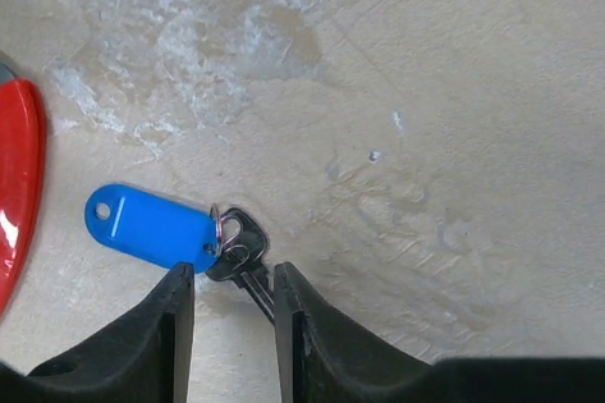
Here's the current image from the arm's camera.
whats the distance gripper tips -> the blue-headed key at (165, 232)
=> 33 mm
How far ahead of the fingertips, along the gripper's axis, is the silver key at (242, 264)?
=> 13 mm
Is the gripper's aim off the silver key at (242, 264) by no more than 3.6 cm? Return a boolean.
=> True
